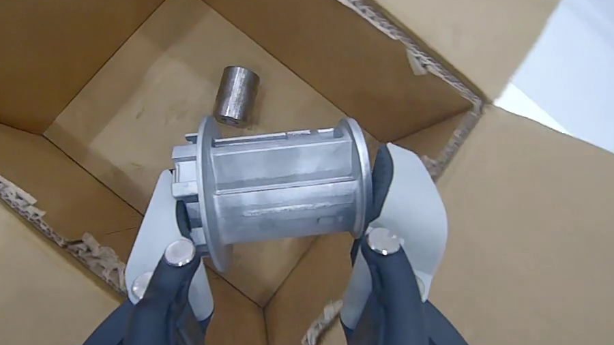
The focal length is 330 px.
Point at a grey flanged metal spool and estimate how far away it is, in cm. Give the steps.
Position in the image: (273, 181)
Edge pixels: (183, 203), (368, 151)
Size in the image = √((368 − 183)² + (203 − 151)²) = 192 px
Actual size ≈ 6.1 cm
Distance from the camera = focal length × actual size ÷ size in the image = 330 × 6.1 ÷ 192 = 10.5 cm
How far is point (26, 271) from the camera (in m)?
0.167
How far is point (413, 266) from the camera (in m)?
0.084
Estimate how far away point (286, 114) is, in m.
0.355
